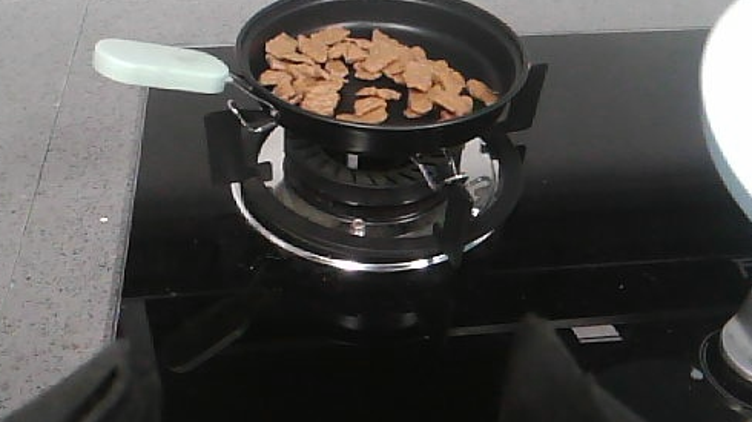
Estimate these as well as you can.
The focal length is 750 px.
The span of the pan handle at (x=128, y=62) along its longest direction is 2.4 in.
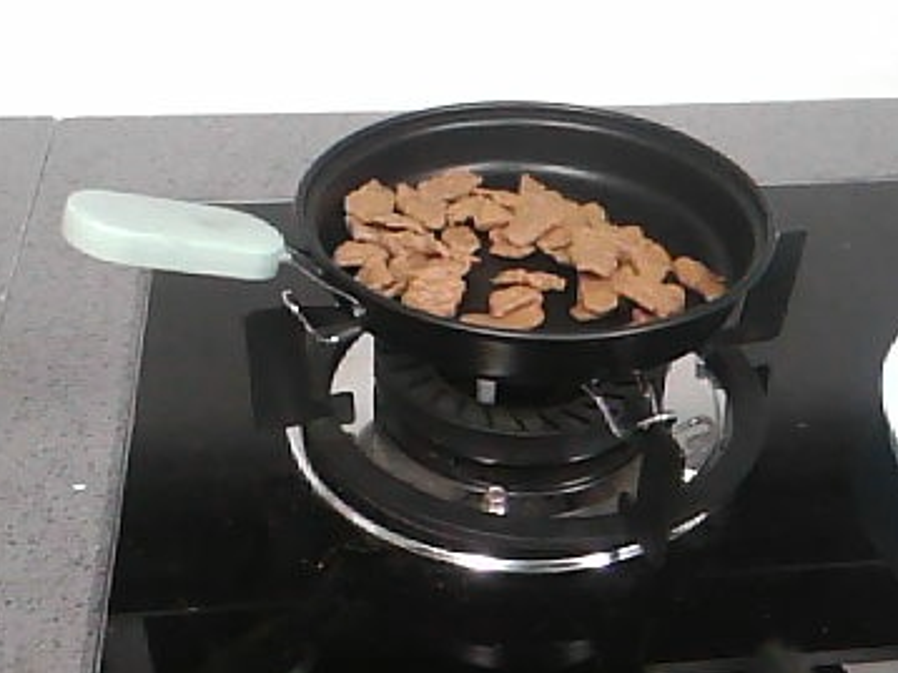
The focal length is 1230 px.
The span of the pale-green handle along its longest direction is 2.5 in.
